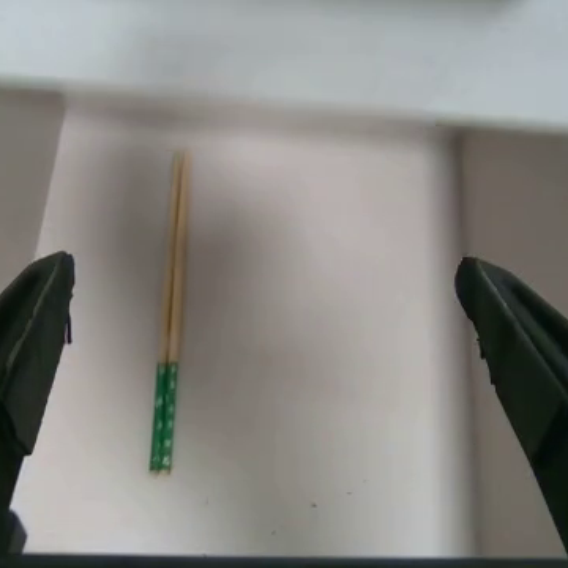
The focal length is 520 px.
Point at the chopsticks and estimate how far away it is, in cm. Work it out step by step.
Pixel: (174, 308)
Endpoints: (160, 473), (183, 153)
Apparent size = sqrt((183 - 160)**2 + (473 - 153)**2) = 321 px
Real size ~ 23.9 cm
Depth = focal length * real size / apparent size = 520 * 23.9 / 321 = 38.7 cm
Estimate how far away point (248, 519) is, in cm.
33.0
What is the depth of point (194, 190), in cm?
40.4
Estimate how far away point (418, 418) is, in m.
0.350
